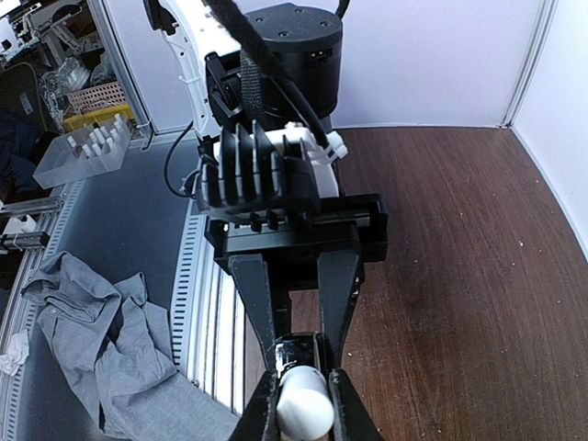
Please report the distance between the lens and the point at (106, 32). Answer: Approx. 50.2 cm
How far off is the point at (45, 333) from the point at (518, 178)? Answer: Approx. 102.4 cm
Is the point at (45, 333) or is the point at (340, 214) the farther one from the camera? Answer: The point at (45, 333)
Could you work out the distance between the point at (106, 32) and the point at (246, 397)? Answer: Approx. 75.0 cm
What's the distance to the point at (518, 178) from the camera position? Answer: Approx. 60.0 cm
Would you say the point at (246, 397) lies more than 70 cm from where the camera is? Answer: No
What's the z-distance of the point at (438, 390) from the camera? Answer: Approx. 37.6 cm
What's the distance between the point at (438, 390) and the point at (68, 333)? Answer: Approx. 58.2 cm
